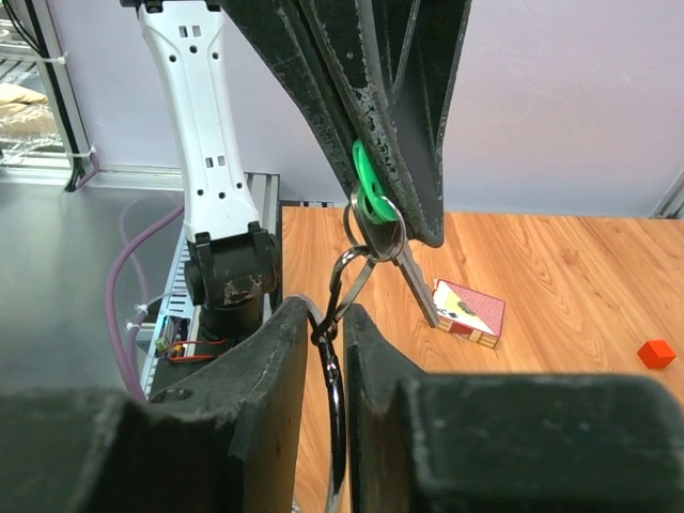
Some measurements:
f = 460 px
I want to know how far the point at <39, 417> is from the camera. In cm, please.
3.2 cm, roughly.
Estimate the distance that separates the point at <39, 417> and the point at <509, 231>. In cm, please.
Roughly 74.6 cm.
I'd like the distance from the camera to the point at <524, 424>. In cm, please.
Its depth is about 3.1 cm.
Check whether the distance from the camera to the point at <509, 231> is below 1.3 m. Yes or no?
yes
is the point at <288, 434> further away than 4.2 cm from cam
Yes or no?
yes
